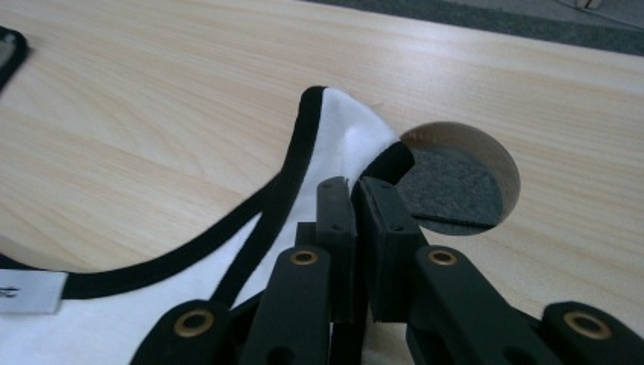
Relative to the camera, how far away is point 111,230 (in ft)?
0.430

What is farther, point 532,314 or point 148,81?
point 148,81

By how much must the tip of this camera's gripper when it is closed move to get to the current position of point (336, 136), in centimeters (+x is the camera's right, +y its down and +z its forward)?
(-0.3, -2.5, 1.6)

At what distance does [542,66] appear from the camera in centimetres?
15.0

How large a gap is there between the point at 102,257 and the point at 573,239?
0.562 feet

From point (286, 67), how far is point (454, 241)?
0.369 feet

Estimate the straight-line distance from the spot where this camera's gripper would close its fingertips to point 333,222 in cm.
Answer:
3.5

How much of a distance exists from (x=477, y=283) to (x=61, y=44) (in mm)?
246

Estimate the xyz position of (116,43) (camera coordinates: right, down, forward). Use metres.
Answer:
(-0.118, -0.080, 0.189)

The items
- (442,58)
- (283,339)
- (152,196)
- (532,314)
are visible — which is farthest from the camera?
(442,58)

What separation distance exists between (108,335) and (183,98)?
106mm

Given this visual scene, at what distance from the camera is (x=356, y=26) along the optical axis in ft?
0.576

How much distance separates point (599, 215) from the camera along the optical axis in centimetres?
11.5

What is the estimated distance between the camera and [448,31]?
0.167 meters

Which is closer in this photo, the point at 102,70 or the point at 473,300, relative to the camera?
the point at 473,300

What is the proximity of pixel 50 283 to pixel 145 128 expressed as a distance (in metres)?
0.073

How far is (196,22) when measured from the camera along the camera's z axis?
7.50 inches

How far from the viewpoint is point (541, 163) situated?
12.7cm

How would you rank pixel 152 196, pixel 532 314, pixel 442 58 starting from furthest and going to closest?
pixel 442 58, pixel 152 196, pixel 532 314

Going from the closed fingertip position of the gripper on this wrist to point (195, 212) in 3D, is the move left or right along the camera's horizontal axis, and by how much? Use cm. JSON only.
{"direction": "left", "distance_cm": 5.9}

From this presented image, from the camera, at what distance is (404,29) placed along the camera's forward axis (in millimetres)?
171

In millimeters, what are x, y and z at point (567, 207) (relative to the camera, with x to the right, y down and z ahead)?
(88, 9, 118)

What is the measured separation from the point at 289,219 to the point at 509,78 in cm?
11.9

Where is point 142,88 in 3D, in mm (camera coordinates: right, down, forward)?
(-92, -48, 168)

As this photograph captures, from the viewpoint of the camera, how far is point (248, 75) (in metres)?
0.165

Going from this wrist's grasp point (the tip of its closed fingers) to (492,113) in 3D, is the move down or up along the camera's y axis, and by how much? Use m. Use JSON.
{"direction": "up", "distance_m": 0.036}
